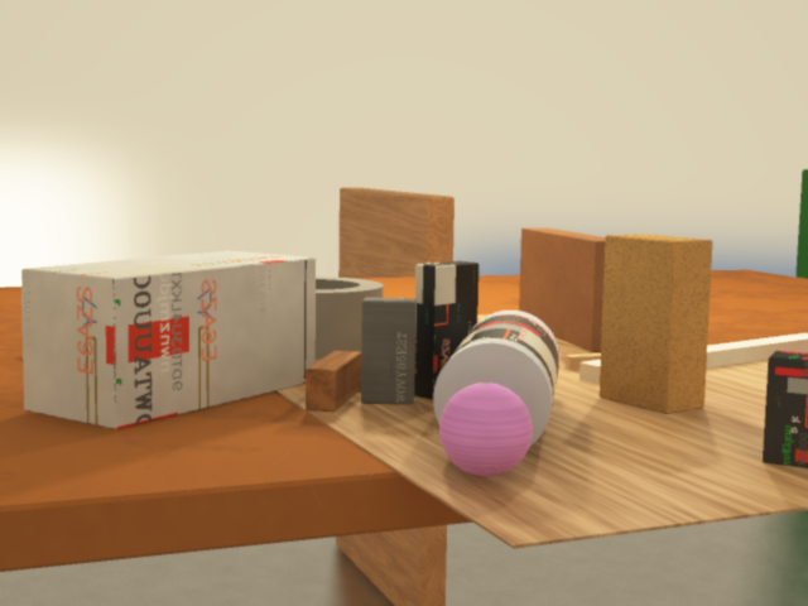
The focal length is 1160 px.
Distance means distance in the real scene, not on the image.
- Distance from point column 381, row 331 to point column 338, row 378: 3.8cm
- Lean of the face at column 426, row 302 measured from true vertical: 0°
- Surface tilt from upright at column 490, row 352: 0°
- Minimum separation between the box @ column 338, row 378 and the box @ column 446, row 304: 3.5cm
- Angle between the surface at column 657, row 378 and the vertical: 0°
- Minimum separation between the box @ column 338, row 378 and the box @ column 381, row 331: 0.6cm
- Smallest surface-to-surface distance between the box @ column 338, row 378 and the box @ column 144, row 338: 2.3cm
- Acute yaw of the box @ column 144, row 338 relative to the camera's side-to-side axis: 56°
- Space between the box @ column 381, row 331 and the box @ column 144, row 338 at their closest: 5.4cm
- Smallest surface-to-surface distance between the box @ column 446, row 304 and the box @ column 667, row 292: 7.6cm
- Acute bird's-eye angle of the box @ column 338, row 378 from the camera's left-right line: 79°
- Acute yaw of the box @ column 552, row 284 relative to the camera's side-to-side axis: 75°
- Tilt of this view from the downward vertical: 83°
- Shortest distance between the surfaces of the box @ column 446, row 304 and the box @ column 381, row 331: 0.7cm
